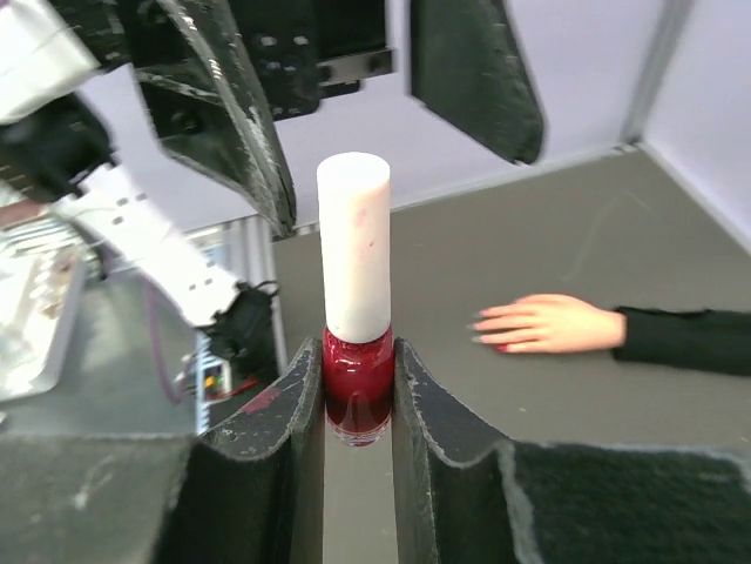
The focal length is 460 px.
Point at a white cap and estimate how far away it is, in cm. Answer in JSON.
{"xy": [353, 179], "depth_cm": 9.0}
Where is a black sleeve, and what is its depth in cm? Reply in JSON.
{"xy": [708, 341], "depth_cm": 55.7}
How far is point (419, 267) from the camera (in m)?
0.740
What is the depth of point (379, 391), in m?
0.125
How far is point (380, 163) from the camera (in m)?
0.094
